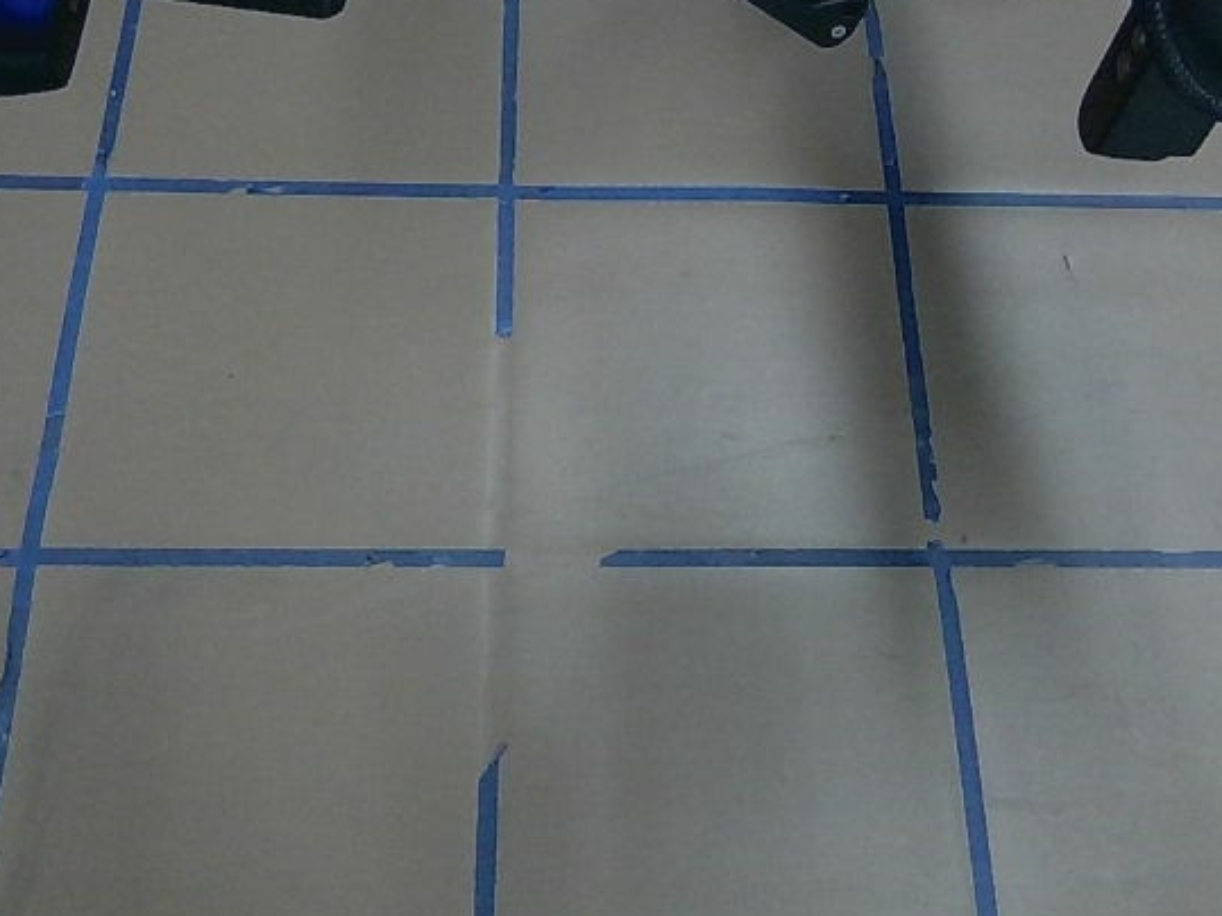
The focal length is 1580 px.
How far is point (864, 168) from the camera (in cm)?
98.9
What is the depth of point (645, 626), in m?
0.836
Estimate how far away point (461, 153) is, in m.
0.987
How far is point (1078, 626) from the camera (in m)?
0.845
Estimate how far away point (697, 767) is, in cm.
80.0
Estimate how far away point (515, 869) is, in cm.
77.1
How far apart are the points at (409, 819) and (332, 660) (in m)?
0.094
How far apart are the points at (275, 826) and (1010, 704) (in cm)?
37.9
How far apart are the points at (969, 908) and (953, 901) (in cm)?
0.8
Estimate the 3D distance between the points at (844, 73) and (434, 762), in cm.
51.1
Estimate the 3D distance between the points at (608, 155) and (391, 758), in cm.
39.1
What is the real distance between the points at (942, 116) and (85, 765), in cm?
63.3
